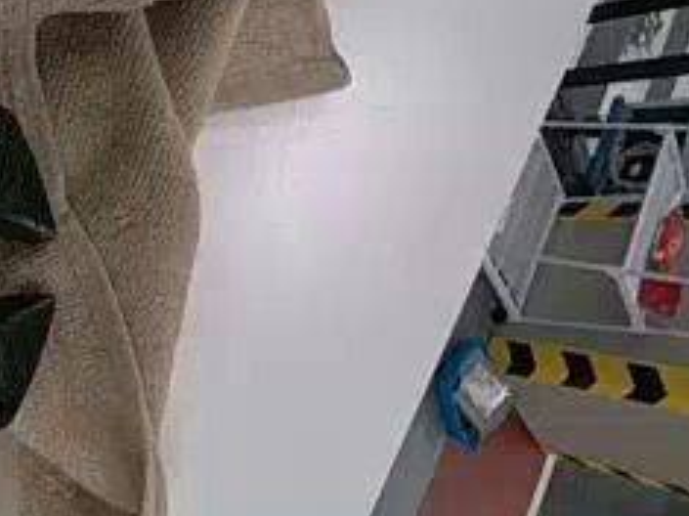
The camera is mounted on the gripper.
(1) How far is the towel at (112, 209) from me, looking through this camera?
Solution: 0.21 metres.
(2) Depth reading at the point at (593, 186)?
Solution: 2.52 metres.
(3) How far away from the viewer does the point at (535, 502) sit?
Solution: 2.77 metres.
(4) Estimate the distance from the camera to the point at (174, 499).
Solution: 0.25 metres.
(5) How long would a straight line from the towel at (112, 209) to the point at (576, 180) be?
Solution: 2.59 metres.
